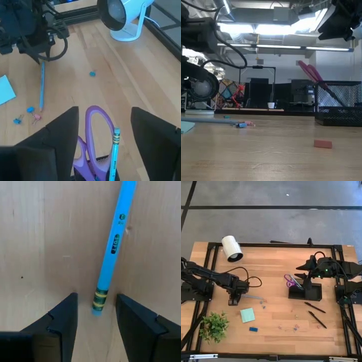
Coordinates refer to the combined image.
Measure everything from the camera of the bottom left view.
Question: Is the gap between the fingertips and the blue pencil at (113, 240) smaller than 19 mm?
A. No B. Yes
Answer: A

